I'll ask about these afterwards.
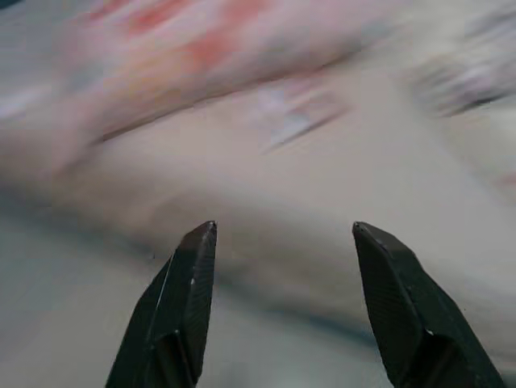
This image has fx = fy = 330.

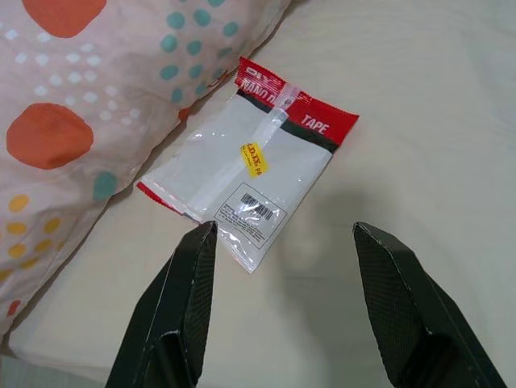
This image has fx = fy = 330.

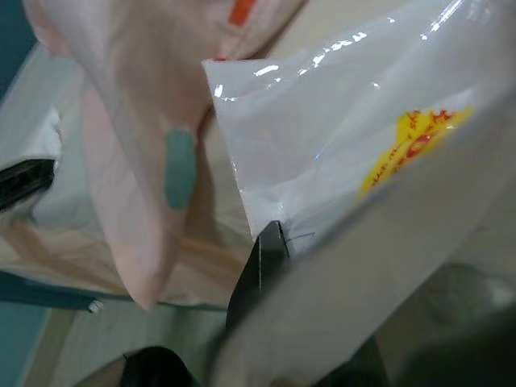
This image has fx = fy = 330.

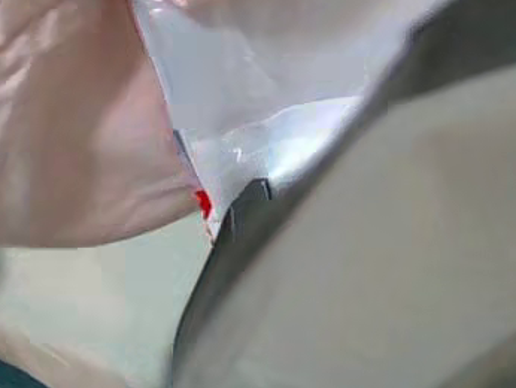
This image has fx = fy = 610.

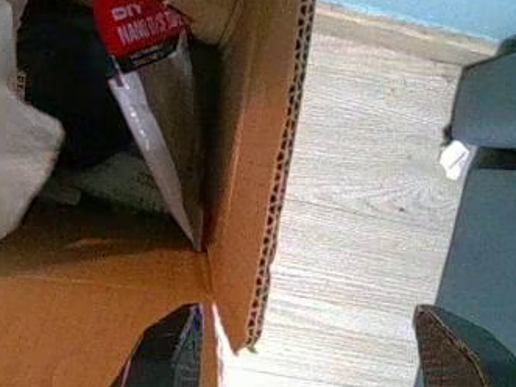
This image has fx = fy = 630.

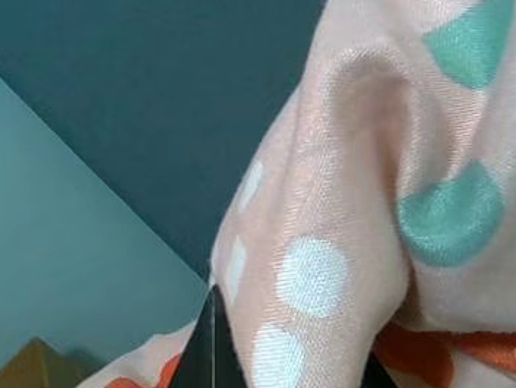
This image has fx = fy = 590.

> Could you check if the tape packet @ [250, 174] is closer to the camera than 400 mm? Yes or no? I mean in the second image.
Yes.
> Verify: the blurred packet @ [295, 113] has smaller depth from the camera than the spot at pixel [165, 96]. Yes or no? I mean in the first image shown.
No.
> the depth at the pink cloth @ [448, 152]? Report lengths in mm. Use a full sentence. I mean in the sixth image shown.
The camera depth at the pink cloth @ [448, 152] is 73 mm.
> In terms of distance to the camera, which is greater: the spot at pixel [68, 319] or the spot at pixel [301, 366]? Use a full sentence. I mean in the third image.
Seen from the camera, of the spot at pixel [68, 319] and the spot at pixel [301, 366] the further one is the spot at pixel [68, 319].
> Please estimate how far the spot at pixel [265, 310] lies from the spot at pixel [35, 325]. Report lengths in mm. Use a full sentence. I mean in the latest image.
Measured point to point, the spot at pixel [265, 310] and the spot at pixel [35, 325] are 953 mm apart.
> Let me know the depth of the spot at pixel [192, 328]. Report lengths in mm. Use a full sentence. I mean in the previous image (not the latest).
The depth of the spot at pixel [192, 328] is 101 mm.
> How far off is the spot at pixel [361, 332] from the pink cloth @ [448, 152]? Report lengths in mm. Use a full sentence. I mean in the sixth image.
distance from the pink cloth @ [448, 152] to the spot at pixel [361, 332] is roughly 24 mm
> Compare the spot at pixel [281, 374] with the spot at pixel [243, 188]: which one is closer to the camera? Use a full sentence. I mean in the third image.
Between the spot at pixel [281, 374] and the spot at pixel [243, 188], the one closer to the camera is the spot at pixel [281, 374].
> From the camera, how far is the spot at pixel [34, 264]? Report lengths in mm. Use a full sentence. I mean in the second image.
The distance from the camera to the spot at pixel [34, 264] is 294 mm.
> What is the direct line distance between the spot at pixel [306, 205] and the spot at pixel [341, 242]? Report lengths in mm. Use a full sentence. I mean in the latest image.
Measured in 3D, the distance from the spot at pixel [306, 205] to the spot at pixel [341, 242] is 6 mm.
